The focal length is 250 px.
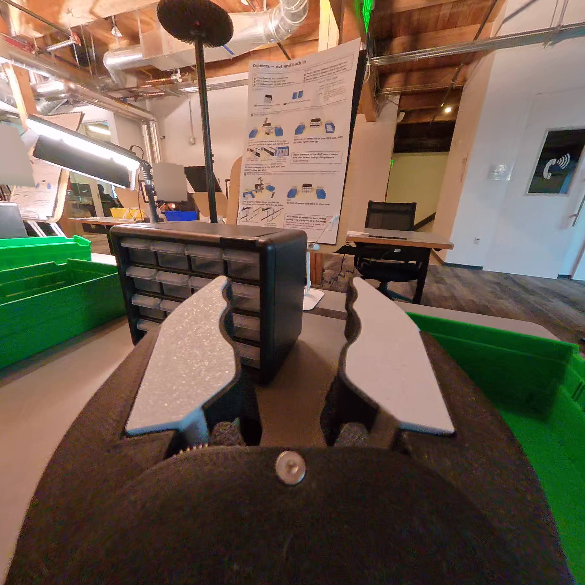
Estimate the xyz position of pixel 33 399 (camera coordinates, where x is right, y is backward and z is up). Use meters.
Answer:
(-0.343, -0.328, -0.142)

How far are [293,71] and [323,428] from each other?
30.38 inches

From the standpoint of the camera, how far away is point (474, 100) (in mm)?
3931

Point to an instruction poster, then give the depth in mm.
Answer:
(299, 141), 619 mm

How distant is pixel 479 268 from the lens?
4.276 metres

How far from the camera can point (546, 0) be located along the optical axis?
3050mm

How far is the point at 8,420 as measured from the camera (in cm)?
29.7

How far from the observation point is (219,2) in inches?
127.21

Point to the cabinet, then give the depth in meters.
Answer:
[279,287], 0.339 meters

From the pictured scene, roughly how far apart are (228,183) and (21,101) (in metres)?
3.763

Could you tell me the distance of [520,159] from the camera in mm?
3563

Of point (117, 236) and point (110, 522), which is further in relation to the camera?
point (117, 236)

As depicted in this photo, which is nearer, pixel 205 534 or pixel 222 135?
pixel 205 534

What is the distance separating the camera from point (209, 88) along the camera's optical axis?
4.677 metres

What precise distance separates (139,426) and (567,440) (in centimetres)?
44.7

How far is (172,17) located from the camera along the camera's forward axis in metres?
1.373

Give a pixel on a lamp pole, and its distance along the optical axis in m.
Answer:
(205, 125), 1.601 m

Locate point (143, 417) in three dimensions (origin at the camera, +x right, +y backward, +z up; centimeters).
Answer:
(-3.7, -6.2, -3.1)

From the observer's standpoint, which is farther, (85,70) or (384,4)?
(85,70)

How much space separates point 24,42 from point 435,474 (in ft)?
21.465
